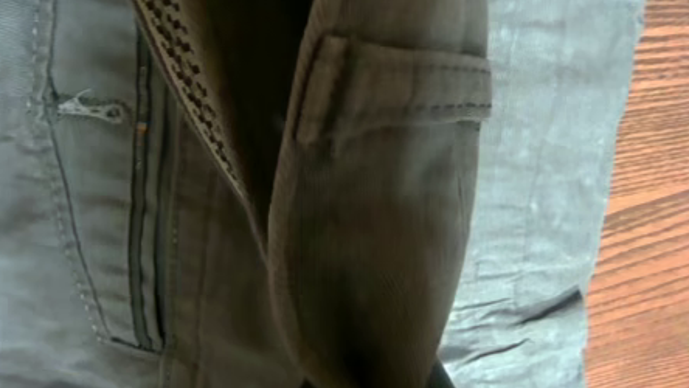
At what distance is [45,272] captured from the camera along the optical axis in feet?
0.621

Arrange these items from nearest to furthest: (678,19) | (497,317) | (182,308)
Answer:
(678,19) < (182,308) < (497,317)

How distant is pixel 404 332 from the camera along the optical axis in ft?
0.281

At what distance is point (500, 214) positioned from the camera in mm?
202

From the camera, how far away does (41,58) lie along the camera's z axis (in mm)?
153

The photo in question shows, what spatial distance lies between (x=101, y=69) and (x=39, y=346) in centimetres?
11.9

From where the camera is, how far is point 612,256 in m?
0.227

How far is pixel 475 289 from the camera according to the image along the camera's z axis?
220 millimetres

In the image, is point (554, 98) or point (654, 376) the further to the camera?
point (654, 376)

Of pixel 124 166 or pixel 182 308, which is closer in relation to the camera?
pixel 124 166

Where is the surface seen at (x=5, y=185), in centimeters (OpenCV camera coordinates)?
(-11.0, -0.3, 17.2)

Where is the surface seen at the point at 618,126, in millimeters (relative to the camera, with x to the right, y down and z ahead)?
(108, -27, 190)

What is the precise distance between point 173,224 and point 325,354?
0.118 m

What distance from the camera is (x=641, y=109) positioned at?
0.187 meters

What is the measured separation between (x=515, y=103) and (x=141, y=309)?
0.162m

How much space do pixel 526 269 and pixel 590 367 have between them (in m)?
0.096

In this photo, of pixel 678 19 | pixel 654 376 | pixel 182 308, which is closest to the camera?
pixel 678 19

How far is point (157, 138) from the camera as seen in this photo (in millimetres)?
167

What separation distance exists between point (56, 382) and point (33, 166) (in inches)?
4.00

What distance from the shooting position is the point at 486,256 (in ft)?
0.695

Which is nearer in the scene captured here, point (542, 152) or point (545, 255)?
point (542, 152)

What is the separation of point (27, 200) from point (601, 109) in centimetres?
20.6

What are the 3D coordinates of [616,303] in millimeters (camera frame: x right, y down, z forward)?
(138, 55, 246)
